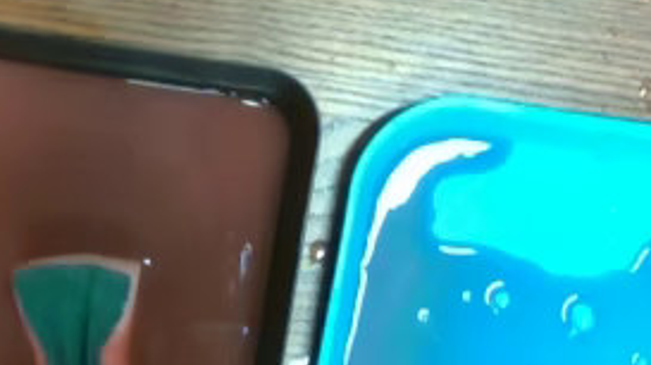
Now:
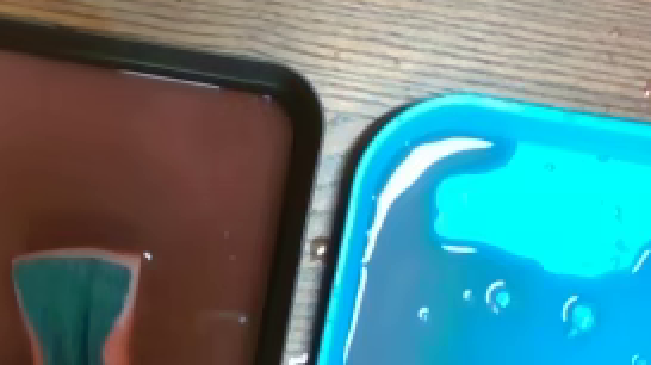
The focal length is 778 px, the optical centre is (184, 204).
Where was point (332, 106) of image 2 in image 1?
[329, 110]
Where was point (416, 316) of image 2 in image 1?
[415, 317]
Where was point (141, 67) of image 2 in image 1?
[138, 75]
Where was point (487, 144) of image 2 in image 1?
[484, 145]
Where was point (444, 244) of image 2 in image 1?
[442, 246]
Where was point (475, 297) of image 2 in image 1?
[474, 298]
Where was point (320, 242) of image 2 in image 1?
[319, 245]
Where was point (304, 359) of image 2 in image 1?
[304, 362]
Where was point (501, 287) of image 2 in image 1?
[500, 288]
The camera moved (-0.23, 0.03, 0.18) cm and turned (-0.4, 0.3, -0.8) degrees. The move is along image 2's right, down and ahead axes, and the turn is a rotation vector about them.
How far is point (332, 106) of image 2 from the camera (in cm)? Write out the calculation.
In image 1: (329, 110)
Lens distortion: small
Without the rotation = (329, 110) rotated by (0.4, -0.3, 0.8) degrees = (326, 107)
Disparity in x = 326 - 332 = -6 px, too small to triangulate
Depth by eye ~ 35.1 cm
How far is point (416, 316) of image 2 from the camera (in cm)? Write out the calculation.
In image 1: (415, 317)
Lens distortion: small
Without the rotation = (415, 317) rotated by (0.4, -0.3, 0.8) degrees = (409, 314)
Disparity in x = 409 - 416 = -7 px, too small to triangulate
Depth by eye ~ 34.8 cm
